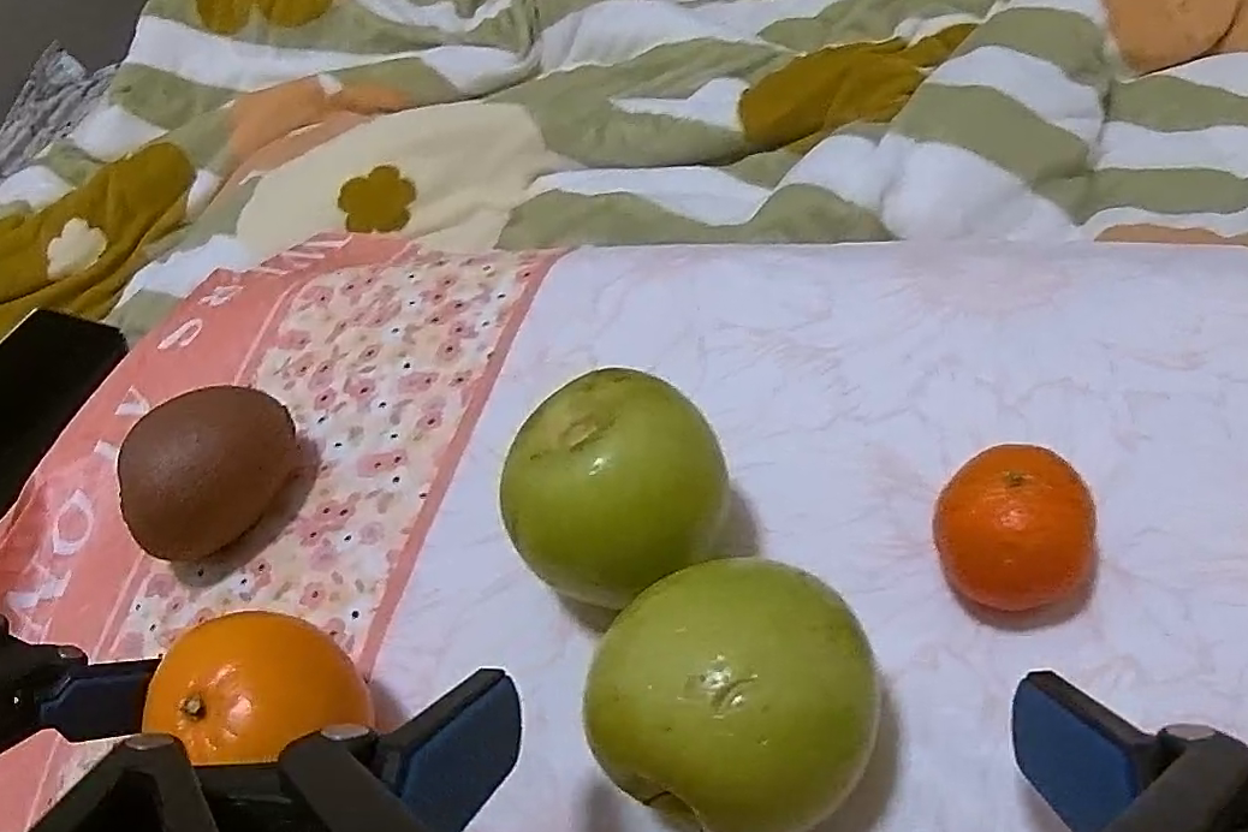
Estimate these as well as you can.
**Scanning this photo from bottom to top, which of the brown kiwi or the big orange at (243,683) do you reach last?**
the brown kiwi

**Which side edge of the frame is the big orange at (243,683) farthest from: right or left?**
right

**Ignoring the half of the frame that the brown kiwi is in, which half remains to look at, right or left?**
right

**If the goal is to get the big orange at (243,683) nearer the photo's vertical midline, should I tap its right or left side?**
left

